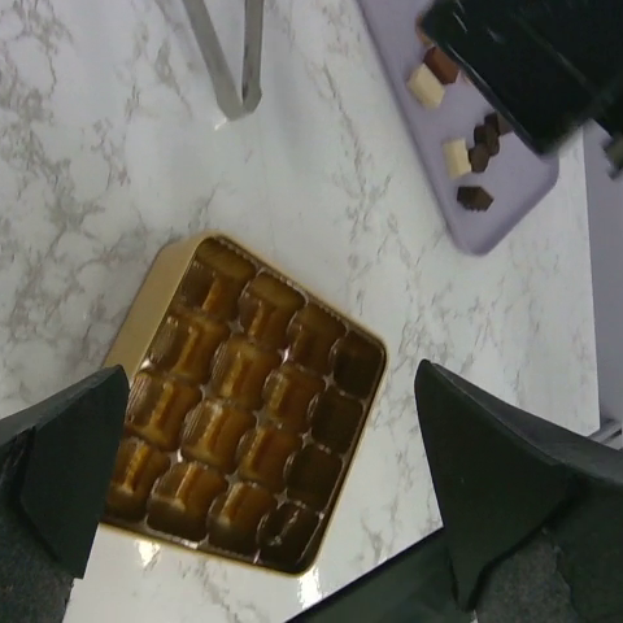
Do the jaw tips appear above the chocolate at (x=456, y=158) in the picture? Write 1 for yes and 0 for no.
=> 0
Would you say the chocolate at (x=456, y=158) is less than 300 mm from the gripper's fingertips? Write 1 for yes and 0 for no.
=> 0
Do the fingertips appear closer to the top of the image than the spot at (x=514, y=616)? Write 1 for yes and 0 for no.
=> 1
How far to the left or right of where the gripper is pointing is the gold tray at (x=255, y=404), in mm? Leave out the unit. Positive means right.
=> -10
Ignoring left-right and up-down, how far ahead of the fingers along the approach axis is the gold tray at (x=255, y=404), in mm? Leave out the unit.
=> 90
